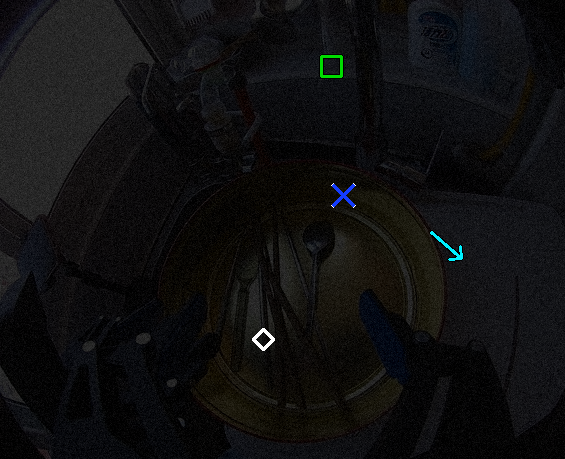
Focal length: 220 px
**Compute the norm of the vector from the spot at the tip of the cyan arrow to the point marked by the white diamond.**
261 millimetres

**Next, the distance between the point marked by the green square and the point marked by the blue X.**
225 millimetres

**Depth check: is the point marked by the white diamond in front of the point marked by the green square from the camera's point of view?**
yep

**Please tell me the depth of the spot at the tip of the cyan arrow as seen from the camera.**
201 millimetres

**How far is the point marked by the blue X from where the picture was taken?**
256 millimetres

